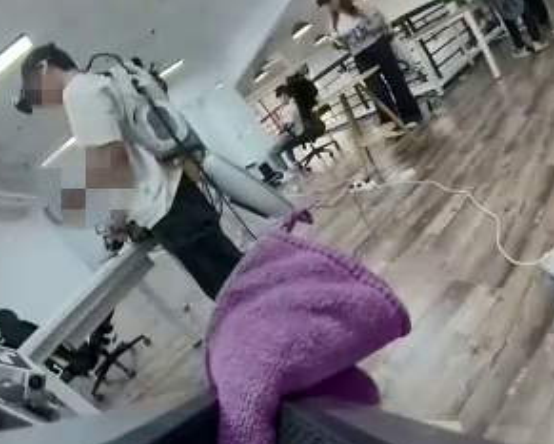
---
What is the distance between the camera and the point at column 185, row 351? It's roughly 5.5 ft from the lens.
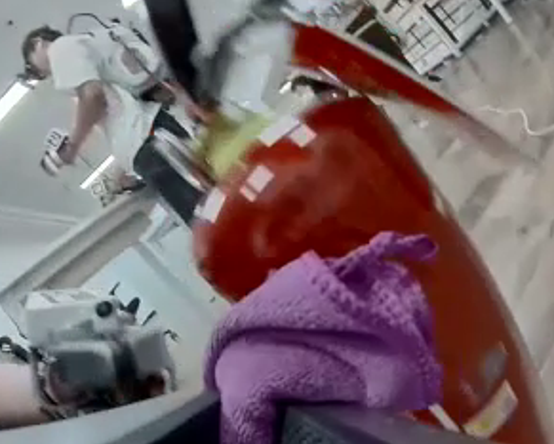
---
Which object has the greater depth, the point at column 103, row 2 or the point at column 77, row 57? The point at column 103, row 2, I'd say.
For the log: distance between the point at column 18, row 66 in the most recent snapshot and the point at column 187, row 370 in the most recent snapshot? Around 13.3 ft, point to point.
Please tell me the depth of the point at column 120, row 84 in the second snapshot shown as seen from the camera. The depth is 2.8 ft.
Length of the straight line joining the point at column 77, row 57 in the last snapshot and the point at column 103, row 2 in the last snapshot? roughly 11.8 ft
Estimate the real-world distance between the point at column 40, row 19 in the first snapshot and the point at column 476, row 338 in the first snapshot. About 15.8 ft, straight-line.
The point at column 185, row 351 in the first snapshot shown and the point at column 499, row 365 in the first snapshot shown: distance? Around 5.5 ft.
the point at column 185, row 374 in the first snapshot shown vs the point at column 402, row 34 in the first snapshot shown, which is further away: The point at column 402, row 34 in the first snapshot shown sits farther back.
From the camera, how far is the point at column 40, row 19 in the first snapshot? 8.2 ft or so.
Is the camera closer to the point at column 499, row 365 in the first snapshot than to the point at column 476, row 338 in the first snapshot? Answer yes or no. Yes.
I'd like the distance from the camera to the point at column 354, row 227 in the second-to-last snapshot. That's 5.7 ft.
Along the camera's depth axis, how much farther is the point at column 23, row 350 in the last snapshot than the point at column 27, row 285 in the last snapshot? 4.3 ft.
